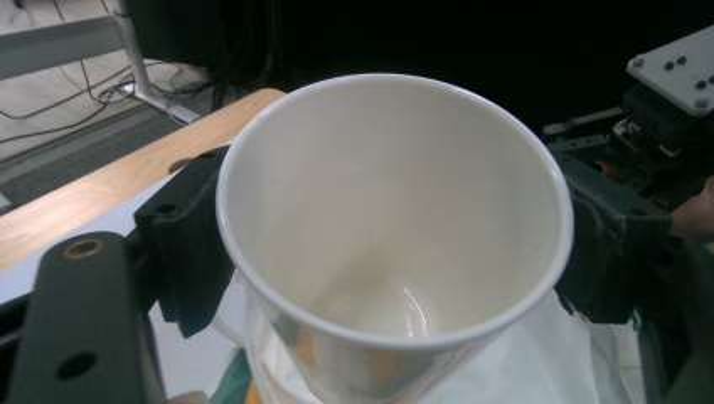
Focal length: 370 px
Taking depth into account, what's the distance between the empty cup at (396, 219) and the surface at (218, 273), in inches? 3.0 in.
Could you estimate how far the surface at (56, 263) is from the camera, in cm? 6.6 cm.
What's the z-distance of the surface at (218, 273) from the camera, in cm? 8.7 cm.
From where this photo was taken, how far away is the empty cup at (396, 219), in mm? 144 mm.
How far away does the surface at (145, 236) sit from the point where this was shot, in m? 0.074 m.
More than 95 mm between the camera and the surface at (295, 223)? Yes.
